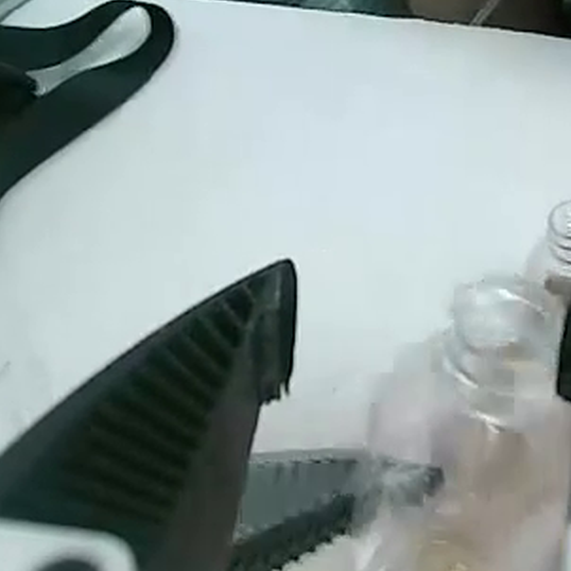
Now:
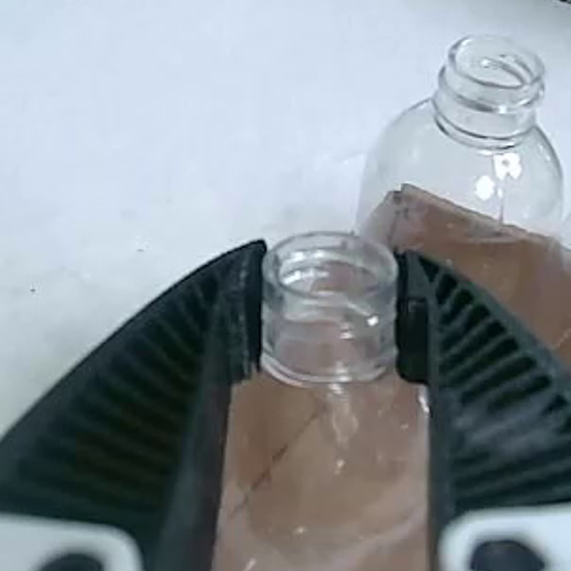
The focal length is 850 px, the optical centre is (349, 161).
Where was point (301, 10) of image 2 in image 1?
[450, 120]
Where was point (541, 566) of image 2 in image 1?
on the gripper
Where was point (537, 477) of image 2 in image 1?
on the gripper
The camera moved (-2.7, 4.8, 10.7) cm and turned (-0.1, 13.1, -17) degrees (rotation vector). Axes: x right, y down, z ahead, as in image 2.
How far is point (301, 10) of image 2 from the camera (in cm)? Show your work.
In image 1: (450, 120)
Lens distortion: small
With the camera's turn undone = (450, 120) rotated by (0.1, -13.1, 17) degrees = (265, 121)
Shift in y = 121 - 10 = 111 px
Pixels from centre = 121 - 161 = -40 px
Depth = (focal length * move down - pixels from centre * move ahead) / shift = (850 * 4.8 - (-40) * 10.7) / 111 = (4080 - (-428)) / 111 = 4508 / 111 = 40.6 cm
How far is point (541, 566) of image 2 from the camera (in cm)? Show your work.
In image 1: it moves with the camera, so can't triangulate
Depth by eye ~ 7.5 cm
